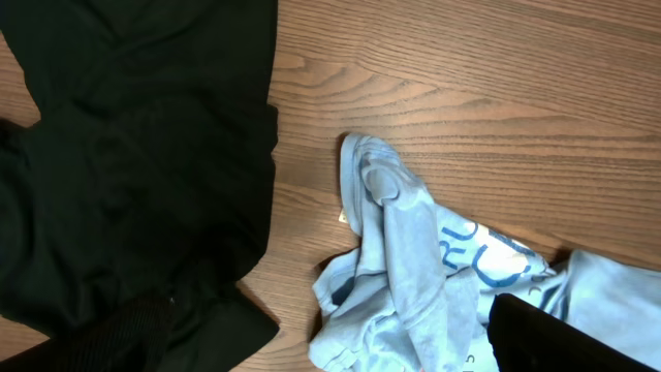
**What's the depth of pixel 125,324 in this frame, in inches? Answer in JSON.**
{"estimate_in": 2.9}

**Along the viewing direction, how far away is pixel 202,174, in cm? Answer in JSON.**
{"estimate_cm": 31.7}

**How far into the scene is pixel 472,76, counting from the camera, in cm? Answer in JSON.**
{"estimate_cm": 32.5}

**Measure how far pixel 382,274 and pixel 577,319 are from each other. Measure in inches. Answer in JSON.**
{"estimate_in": 8.4}

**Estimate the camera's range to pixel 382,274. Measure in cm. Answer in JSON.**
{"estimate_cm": 33.9}

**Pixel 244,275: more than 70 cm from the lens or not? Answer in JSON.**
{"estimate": false}

